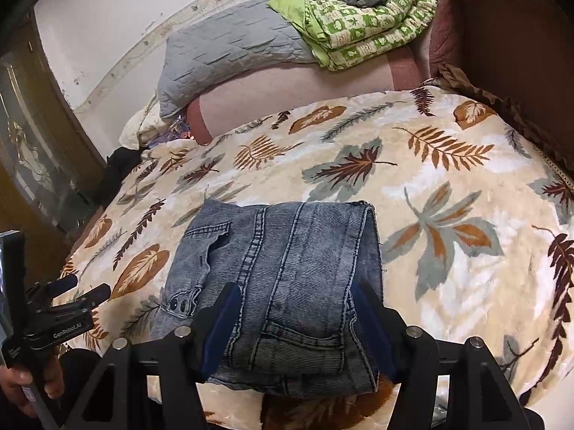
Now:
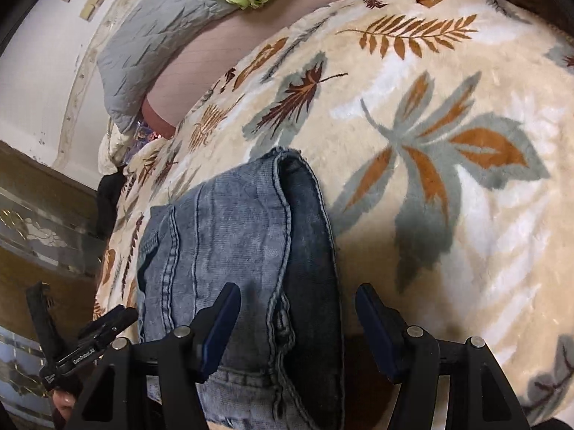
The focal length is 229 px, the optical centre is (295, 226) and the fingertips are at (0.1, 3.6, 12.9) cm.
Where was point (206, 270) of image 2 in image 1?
[298, 262]
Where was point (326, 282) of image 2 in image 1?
[376, 288]
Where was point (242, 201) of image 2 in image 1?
[330, 225]
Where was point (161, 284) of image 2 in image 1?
[241, 263]
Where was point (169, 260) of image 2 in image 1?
[251, 247]
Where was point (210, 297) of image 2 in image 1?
[294, 281]
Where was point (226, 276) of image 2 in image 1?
[315, 269]
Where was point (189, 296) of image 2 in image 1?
[271, 277]
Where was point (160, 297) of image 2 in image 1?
[237, 273]
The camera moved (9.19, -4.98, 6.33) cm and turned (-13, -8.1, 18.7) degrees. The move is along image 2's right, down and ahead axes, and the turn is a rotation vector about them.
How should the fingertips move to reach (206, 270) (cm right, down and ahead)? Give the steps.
Match in image 1: (298, 262)
Lens distortion: small
With the camera's turn undone = (298, 262) rotated by (13, 8.1, -18.7) degrees = (333, 203)
Shift in x = 333 - 206 = 127 px
Pixels from centre = 333 - 295 = 38 px
Depth = (focal length × move right - pixels from centre × move ahead) / shift = (229 × 9.19 - 38 × 6.33) / 127 = (2104.51 - 240.54) / 127 = 1863.97 / 127 = 14.7 cm
Right of the camera ≈ -6.2 cm
Down from the camera ≈ 3.0 cm
Offset = (right, down, depth) - fingertips = (-6.2, 3.0, 14.7) - (0.1, 3.6, 12.9) = (-6.3, -0.6, 1.8) cm
Would the fingertips close on that exact spot? no
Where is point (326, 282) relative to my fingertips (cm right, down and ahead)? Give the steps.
Match in image 1: (376, 288)
Lens distortion: too large to triangulate
Estimated depth ≈ 12.5 cm
Right of the camera = (x - centre x) × depth / focal length = (326 - 295) × 12.5 / 229 = 1.7 cm
Down from the camera = (y - centre y) × depth / focal length = (282 - 226) × 12.5 / 229 = 3.1 cm
Offset = (right, down, depth) - fingertips = (1.7, 3.1, 12.5) - (0.1, 3.6, 12.9) = (1.6, -0.5, -0.4) cm
Would the fingertips close on that exact spot? yes
